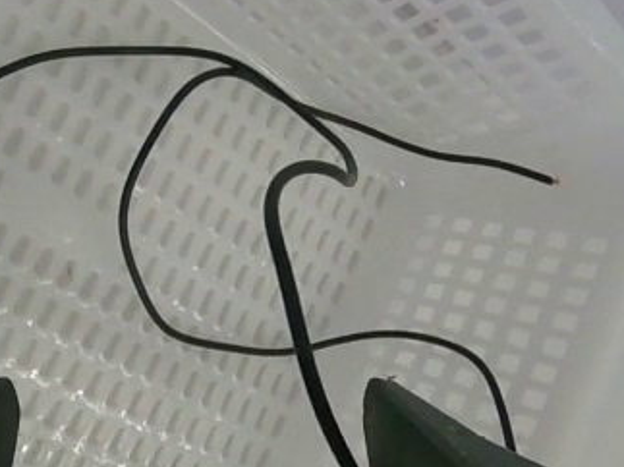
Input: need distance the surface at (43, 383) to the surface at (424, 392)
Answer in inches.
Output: 5.8 in.
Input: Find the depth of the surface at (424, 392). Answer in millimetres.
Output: 307 mm.
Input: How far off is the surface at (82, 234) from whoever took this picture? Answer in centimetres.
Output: 26.7 cm.
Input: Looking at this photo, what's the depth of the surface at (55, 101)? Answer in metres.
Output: 0.261 m.
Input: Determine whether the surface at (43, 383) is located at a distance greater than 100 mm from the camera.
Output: Yes.
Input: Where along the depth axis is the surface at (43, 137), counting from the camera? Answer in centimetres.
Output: 25.9 cm.
